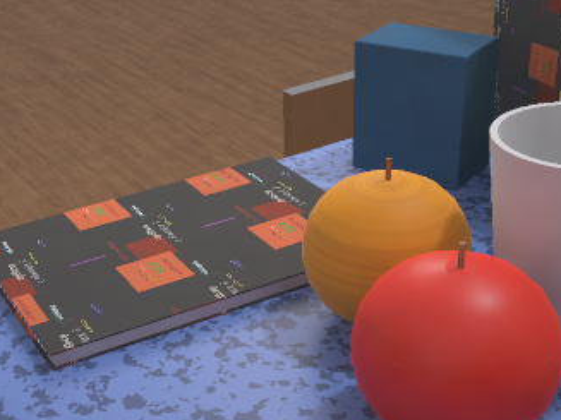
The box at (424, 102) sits 0.578 meters from the camera.
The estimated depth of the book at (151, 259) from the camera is 0.504 meters.
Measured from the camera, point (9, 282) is 0.486 meters away.
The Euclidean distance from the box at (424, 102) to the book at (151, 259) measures 0.188 meters.
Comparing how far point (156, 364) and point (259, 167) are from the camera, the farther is point (259, 167).
